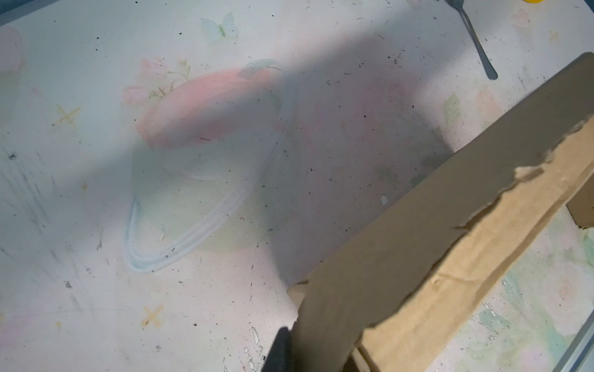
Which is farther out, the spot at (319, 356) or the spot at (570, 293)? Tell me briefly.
Probably the spot at (570, 293).

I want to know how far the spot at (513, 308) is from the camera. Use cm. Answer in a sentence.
That's 30.7 centimeters.

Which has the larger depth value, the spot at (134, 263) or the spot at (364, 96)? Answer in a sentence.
The spot at (364, 96) is the farther one.

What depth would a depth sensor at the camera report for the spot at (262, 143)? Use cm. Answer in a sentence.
It's about 30.1 centimeters away.

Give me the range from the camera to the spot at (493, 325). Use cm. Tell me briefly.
29.9 centimeters.

